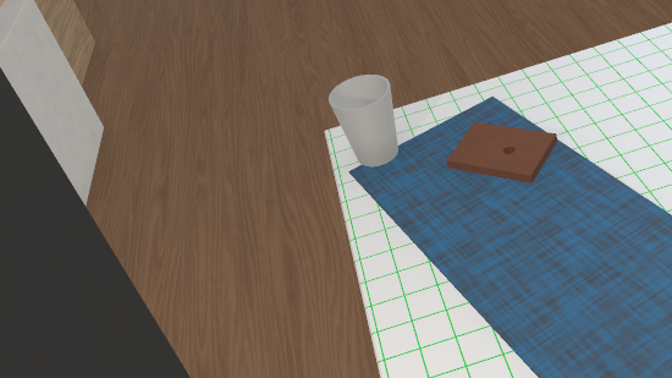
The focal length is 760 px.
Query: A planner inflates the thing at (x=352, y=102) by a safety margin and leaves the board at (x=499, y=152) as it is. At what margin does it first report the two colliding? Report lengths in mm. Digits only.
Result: 70
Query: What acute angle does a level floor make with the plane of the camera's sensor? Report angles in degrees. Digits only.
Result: 53
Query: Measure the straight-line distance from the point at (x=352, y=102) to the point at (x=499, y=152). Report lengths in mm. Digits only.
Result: 183
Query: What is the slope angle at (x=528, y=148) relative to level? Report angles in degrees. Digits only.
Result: 0
